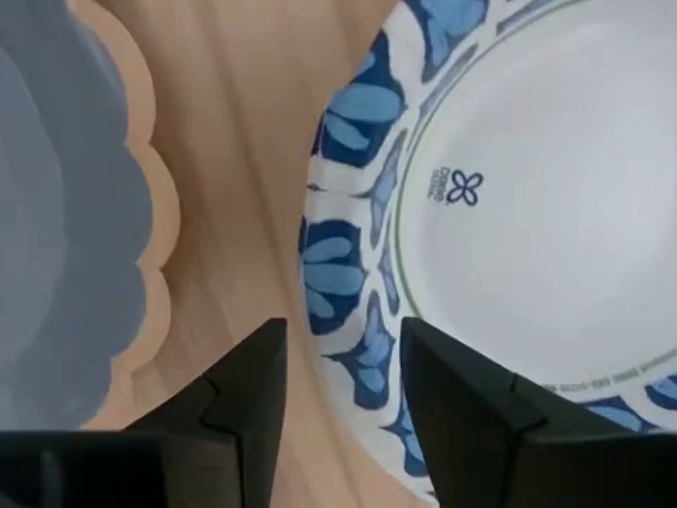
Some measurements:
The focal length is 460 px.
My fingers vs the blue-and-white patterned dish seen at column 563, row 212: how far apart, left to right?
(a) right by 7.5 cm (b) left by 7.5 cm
a
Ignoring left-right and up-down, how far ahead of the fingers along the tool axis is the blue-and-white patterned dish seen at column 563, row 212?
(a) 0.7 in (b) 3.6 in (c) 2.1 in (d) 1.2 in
c
